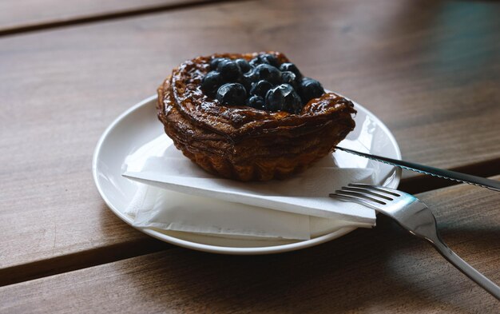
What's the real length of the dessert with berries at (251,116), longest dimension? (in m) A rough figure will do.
approx. 0.11m
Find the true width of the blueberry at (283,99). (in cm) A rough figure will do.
approx. 2cm
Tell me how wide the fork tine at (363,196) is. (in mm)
approx. 3mm
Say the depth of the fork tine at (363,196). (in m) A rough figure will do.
approx. 0.41m
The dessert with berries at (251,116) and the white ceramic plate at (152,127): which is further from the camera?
the white ceramic plate
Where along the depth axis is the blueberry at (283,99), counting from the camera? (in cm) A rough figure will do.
approx. 43cm
